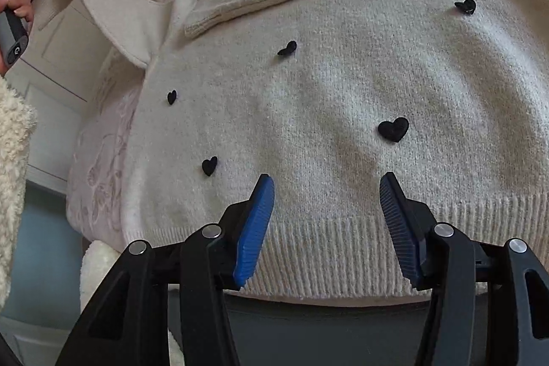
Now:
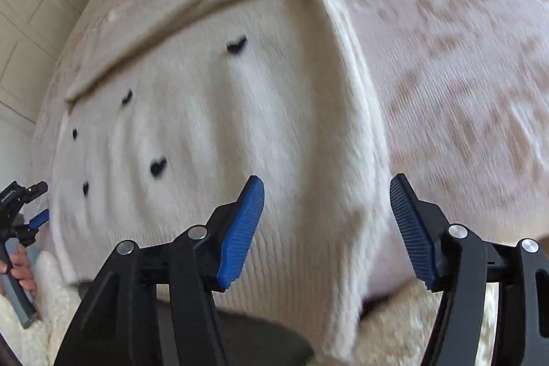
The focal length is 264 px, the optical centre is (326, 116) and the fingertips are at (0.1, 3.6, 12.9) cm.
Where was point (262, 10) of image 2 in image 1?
out of view
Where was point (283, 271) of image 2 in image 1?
out of view
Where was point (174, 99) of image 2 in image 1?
[391, 50]
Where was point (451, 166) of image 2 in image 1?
out of view
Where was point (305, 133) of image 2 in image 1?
out of view
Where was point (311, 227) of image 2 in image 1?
out of view
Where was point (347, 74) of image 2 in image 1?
out of view
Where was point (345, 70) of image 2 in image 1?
out of view
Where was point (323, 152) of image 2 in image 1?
out of view
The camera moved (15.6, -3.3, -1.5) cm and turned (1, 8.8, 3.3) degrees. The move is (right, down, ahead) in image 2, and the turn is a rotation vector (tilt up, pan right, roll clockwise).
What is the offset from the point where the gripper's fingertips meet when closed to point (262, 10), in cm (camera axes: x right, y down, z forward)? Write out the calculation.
Match in image 1: out of view, so can't triangulate
Depth ≈ 23.3 cm
Right of the camera ≈ -6.2 cm
Down from the camera ≈ -10.2 cm
From the fingertips = (right, down, depth) - fingertips = (-6.2, -10.2, 23.3) - (0.1, 3.6, 12.9) = (-6.3, -13.8, 10.4) cm
Would closing now pinch that exact spot? no
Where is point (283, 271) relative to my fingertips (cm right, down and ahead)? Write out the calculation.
Match in image 1: out of view, so can't triangulate
Depth ≈ 13.4 cm
Right of the camera ≈ -2.5 cm
Down from the camera ≈ 9.1 cm
From the fingertips = (right, down, depth) - fingertips = (-2.5, 9.1, 13.4) - (0.1, 3.6, 12.9) = (-2.6, 5.5, 0.5) cm
Would closing now pinch that exact spot? no
